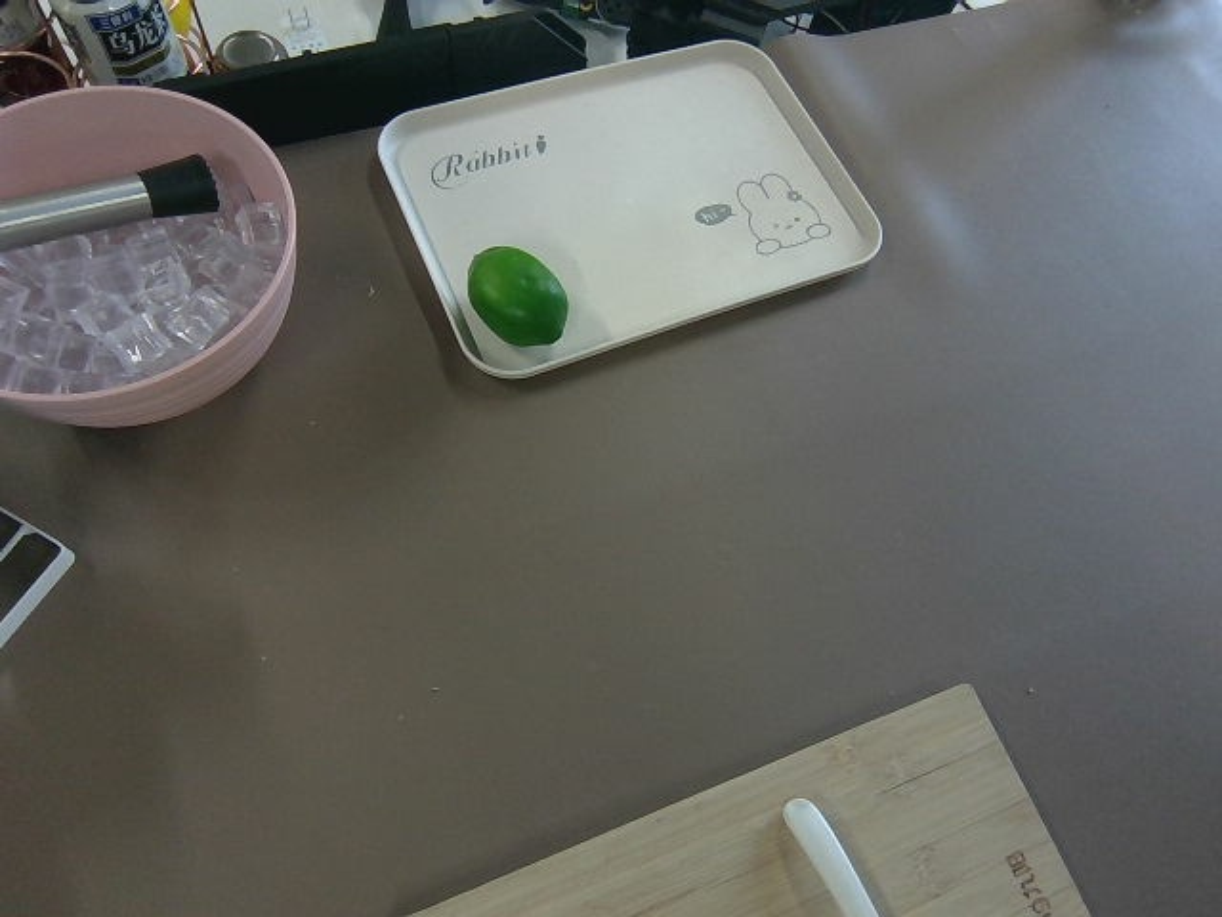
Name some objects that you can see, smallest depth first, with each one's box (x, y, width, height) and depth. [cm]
white knife handle: [783, 799, 95, 118]; 43.5 cm
clear ice cube: [11, 361, 50, 33]; 44.2 cm
clear ice cube: [53, 331, 41, 42]; 45.1 cm
clear ice cube: [10, 315, 57, 50]; 45.2 cm
clear ice cube: [103, 313, 69, 61]; 45.3 cm
wooden cutting board: [418, 686, 670, 231]; 45.8 cm
clear ice cube: [0, 273, 31, 42]; 45.9 cm
clear ice cube: [71, 294, 63, 42]; 46.0 cm
clear ice cube: [160, 287, 71, 66]; 46.1 cm
clear ice cube: [84, 252, 59, 50]; 47.1 cm
clear ice cube: [31, 235, 61, 29]; 47.5 cm
silver muddler: [0, 155, 220, 97]; 48.2 cm
clear ice cube: [195, 233, 59, 54]; 48.7 cm
clear ice cube: [235, 203, 51, 64]; 49.5 cm
pink bowl: [0, 86, 296, 342]; 49.6 cm
green lime: [468, 246, 101, 100]; 52.5 cm
white can: [52, 0, 135, 86]; 57.2 cm
white rectangular tray: [378, 42, 504, 336]; 62.8 cm

